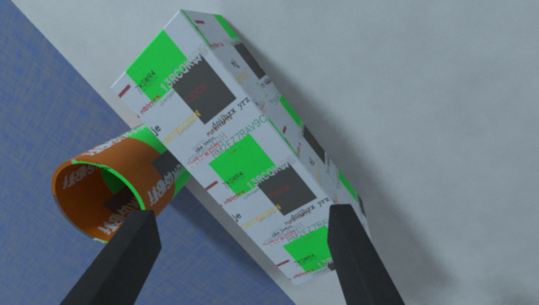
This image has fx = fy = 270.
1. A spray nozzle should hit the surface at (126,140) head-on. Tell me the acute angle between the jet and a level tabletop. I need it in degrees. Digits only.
1
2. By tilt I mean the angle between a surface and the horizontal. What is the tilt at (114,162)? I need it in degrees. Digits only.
89
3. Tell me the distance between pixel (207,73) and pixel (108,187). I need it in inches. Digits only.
5.4
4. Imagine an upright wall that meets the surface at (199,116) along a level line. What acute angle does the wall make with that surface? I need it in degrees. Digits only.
90
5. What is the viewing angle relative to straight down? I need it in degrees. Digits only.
26
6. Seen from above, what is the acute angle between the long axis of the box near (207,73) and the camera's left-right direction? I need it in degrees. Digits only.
51
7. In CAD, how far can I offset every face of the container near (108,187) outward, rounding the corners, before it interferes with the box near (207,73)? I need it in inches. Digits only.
1.1
